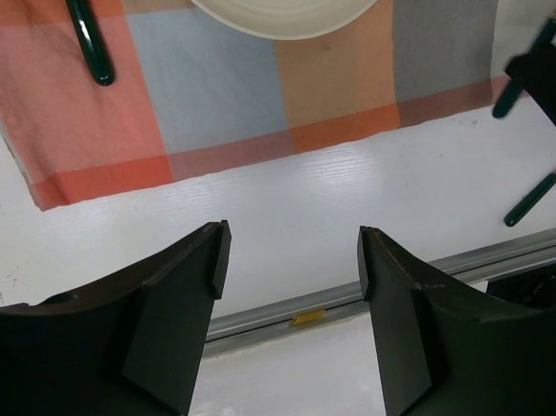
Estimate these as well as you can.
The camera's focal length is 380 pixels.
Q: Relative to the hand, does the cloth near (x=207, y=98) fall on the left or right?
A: left
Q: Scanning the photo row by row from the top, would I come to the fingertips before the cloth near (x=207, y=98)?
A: no
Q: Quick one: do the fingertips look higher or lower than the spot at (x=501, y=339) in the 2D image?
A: higher
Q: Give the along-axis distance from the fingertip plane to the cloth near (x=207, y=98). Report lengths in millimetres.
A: 161
